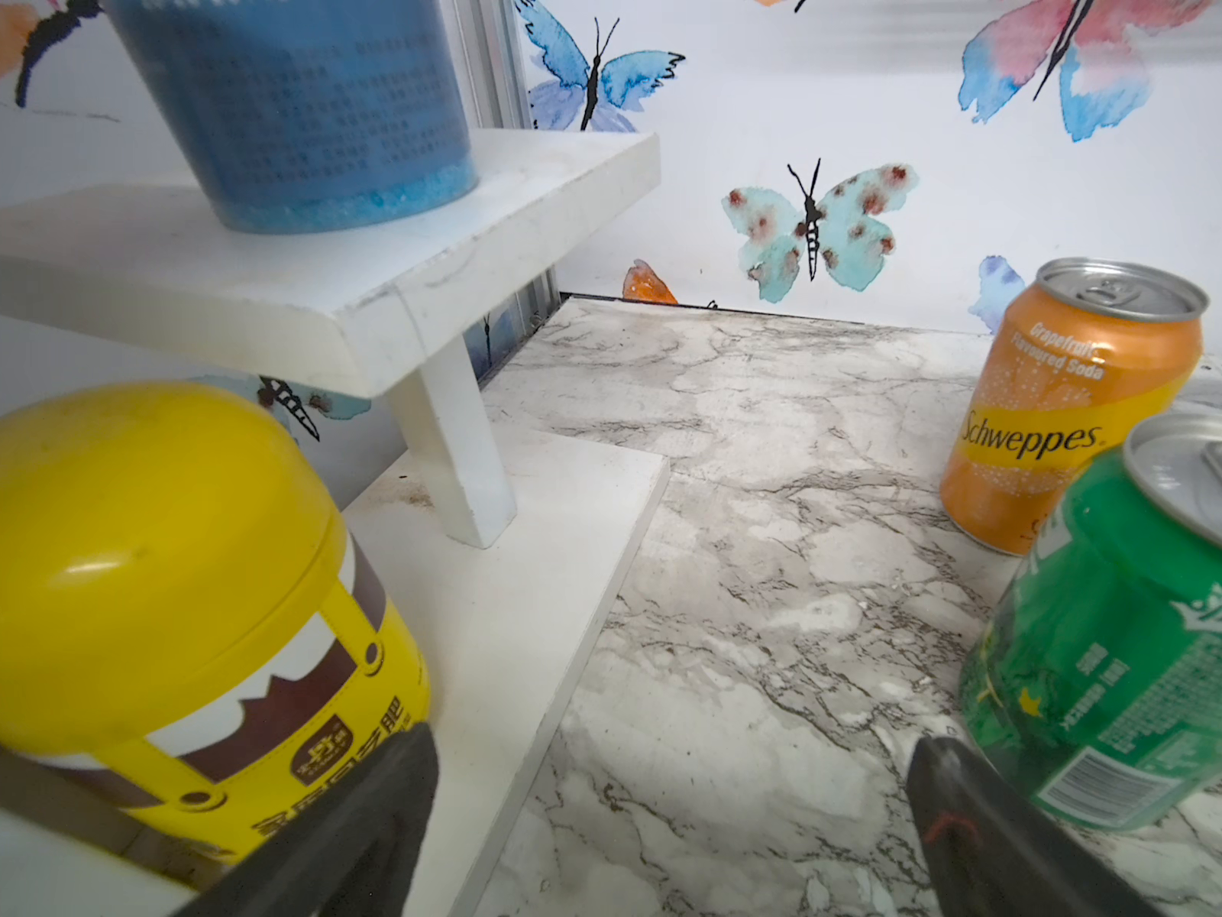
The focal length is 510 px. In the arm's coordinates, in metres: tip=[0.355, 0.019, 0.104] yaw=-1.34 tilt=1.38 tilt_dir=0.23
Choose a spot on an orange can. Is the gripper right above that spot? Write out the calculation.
Orange can: pixel (1097, 348)
Going straight down, the gripper lands at: (674, 915)
Offset right in the picture ~ 0.153 m
Offset up in the picture ~ 0.124 m
Picture right, in the arm's axes = (cos(yaw), sin(yaw)) = (cos(-1.34), sin(-1.34)) = (0.229, -0.973)
Picture up, in the arm's axes = (-sin(yaw), cos(yaw)) = (0.973, 0.229)
Move = offset right * picture right + offset up * picture up = 0.153 * (0.229, -0.973) + 0.124 * (0.973, 0.229) = (0.156, -0.120) m
Target = tip + move = (0.355, 0.019) + (0.156, -0.120) = (0.511, -0.101) m
Distance to move = sqrt(0.156**2 + (-0.120)**2) = 0.197 m
Lined up (within 0.02 m)? 0.197 >= 0.02, so no
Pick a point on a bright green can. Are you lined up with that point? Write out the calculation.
Bright green can: pixel (1193, 616)
Going straight down, the gripper lands at: (674, 915)
Offset right in the picture ~ 0.111 m
Offset up in the picture ~ 0.024 m
Picture right, in the arm's axes = (cos(yaw), sin(yaw)) = (cos(-1.34), sin(-1.34)) = (0.229, -0.973)
Picture up, in the arm's axes = (-sin(yaw), cos(yaw)) = (0.973, 0.229)
Move = offset right * picture right + offset up * picture up = 0.111 * (0.229, -0.973) + 0.024 * (0.973, 0.229) = (0.049, -0.103) m
Target = tip + move = (0.355, 0.019) + (0.049, -0.103) = (0.404, -0.084) m
Distance to move = sqrt(0.049**2 + (-0.103)**2) = 0.114 m
Lined up (within 0.02 m)? 0.114 >= 0.02, so no
